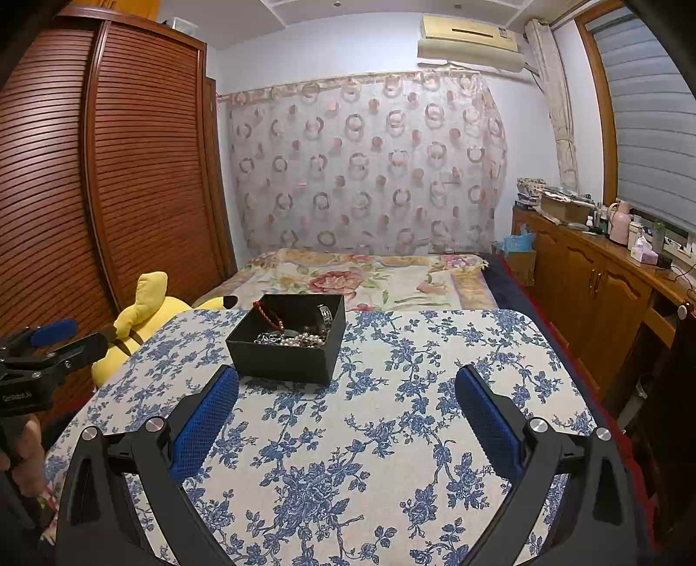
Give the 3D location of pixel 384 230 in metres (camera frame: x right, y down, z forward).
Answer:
(0.313, -0.518, 2.147)

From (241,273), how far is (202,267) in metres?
0.225

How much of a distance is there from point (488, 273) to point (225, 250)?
56.86 inches

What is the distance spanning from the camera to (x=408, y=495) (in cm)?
17.3

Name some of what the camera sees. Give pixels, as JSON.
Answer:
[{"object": "box", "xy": [287, 344]}]

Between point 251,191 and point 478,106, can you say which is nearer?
point 478,106

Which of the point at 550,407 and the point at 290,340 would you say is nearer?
the point at 550,407

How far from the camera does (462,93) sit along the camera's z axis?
1.521 meters

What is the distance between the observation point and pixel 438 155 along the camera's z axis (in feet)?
5.902

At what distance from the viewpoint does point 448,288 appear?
1.112m

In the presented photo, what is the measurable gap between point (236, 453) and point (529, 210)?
223.4 centimetres

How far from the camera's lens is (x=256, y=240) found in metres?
2.342

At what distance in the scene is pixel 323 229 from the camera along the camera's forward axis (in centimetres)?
221.3

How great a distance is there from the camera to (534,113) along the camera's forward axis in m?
1.436

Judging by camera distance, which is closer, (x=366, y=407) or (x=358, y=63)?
(x=366, y=407)

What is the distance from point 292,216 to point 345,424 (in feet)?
7.063

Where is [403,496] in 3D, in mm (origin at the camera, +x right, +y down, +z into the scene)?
(47, 168, 172)

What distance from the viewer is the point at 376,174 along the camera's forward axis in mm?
1960
